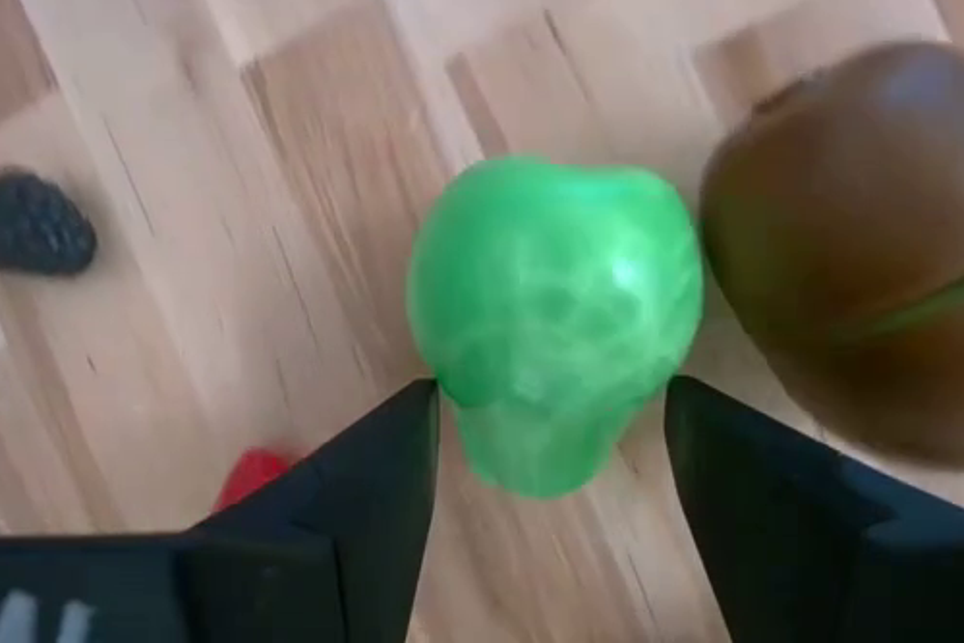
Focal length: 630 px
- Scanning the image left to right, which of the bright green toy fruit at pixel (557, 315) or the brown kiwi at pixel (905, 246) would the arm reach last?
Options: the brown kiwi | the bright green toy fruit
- the brown kiwi
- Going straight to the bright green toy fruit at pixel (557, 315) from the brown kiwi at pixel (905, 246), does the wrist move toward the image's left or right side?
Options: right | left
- left
